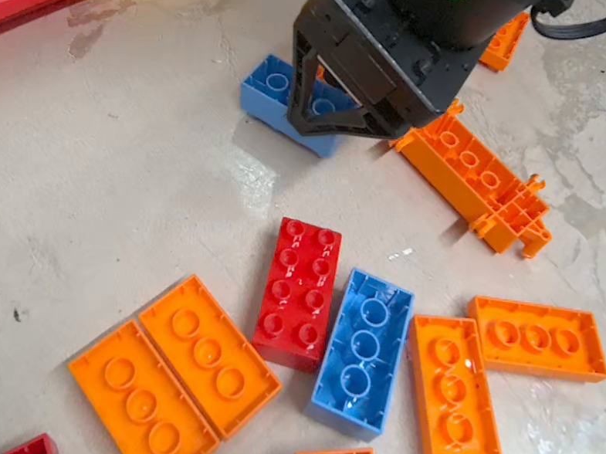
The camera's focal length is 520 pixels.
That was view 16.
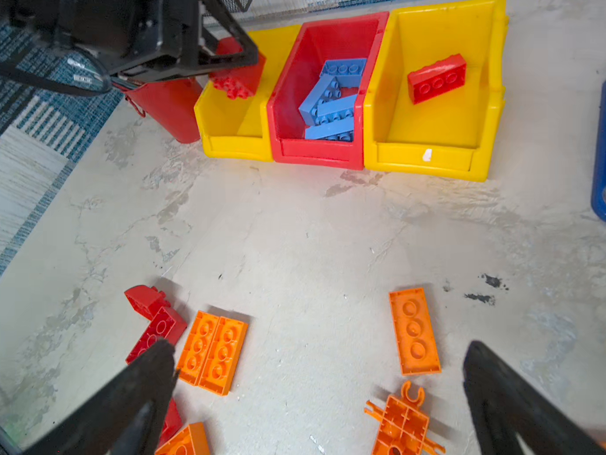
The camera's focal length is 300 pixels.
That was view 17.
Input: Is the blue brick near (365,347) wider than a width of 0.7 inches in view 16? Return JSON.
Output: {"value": true}
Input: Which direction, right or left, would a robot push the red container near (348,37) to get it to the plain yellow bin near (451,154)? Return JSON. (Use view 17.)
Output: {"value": "right"}
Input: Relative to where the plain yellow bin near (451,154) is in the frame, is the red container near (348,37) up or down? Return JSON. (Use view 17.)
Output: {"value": "up"}
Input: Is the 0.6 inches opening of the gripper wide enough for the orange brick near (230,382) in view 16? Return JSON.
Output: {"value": false}
